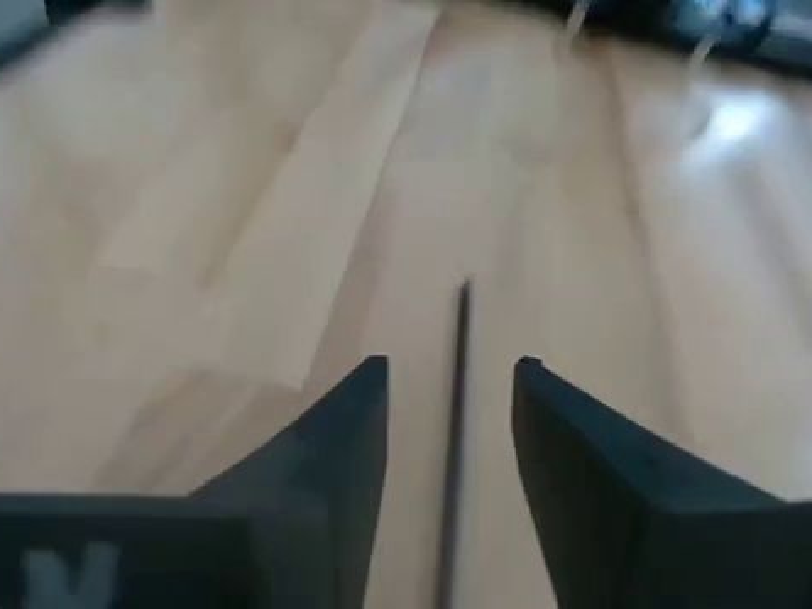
Q1. lateral delta fingertips to the brush at 460,389
A1. right 0.9 centimetres

Q2. Along the approach axis only, how far from the fingertips to the brush at 460,389?
A2. 7.6 centimetres

